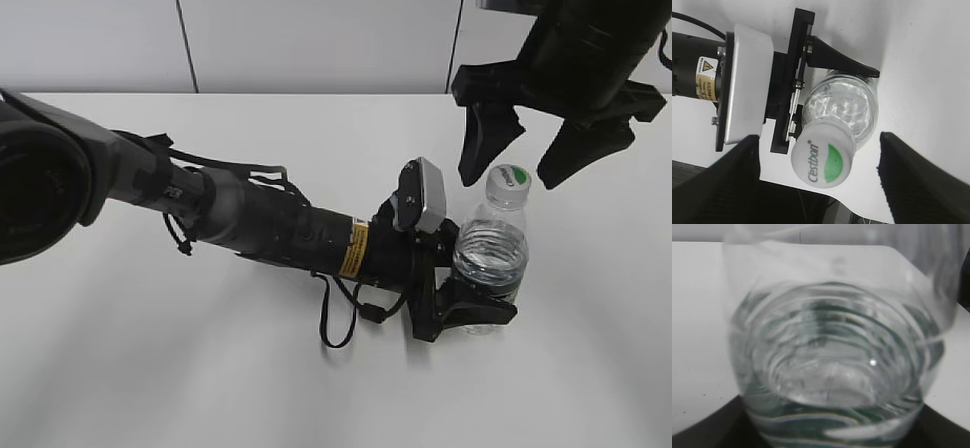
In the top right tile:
Input: How far is the fingertip position from the cap at (822, 157), in m? Roughly is fine. Format: JSON
Output: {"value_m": 0.01}
